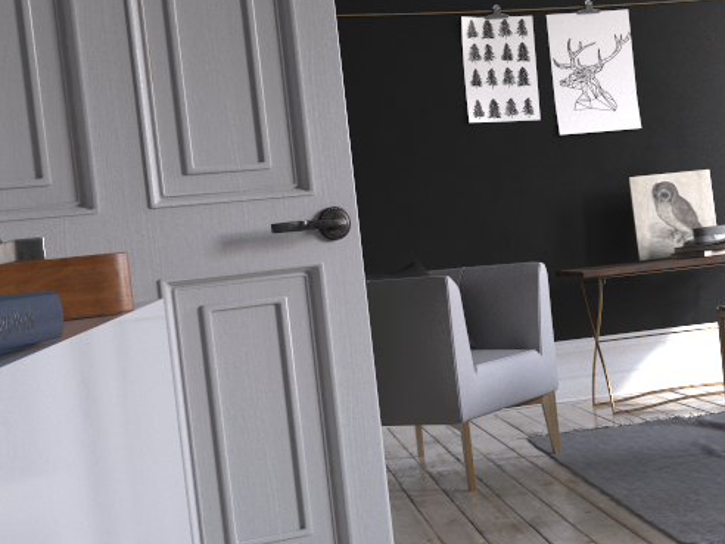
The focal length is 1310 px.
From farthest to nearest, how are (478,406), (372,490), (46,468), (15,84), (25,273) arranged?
1. (478,406)
2. (372,490)
3. (15,84)
4. (25,273)
5. (46,468)

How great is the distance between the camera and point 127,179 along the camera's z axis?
2.92 m

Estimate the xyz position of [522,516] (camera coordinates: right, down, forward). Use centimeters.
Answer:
(52, 80, 423)

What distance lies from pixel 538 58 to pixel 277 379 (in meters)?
4.30

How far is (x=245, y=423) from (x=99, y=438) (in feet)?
7.10

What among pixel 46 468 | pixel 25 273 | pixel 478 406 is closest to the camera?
pixel 46 468

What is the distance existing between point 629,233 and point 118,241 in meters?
4.55

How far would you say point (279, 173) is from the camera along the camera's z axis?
10.0ft

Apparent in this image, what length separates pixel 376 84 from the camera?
22.5ft

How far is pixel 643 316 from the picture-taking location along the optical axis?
701 cm

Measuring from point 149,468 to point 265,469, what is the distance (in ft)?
6.04

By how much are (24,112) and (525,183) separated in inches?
173

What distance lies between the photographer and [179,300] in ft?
9.74

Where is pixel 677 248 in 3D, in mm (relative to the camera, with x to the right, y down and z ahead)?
(1582, -119, 6481)

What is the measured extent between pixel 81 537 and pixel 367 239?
615 centimetres

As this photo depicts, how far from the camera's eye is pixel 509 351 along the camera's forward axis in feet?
17.0

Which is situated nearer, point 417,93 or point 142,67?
point 142,67

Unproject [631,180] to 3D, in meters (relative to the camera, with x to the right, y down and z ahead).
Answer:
(1.40, -0.47, 6.71)

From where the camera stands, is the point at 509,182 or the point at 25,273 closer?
the point at 25,273

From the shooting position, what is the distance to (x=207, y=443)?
2.98m

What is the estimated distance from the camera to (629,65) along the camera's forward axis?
699cm

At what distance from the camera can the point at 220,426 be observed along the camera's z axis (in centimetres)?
298

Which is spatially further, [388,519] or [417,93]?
[417,93]
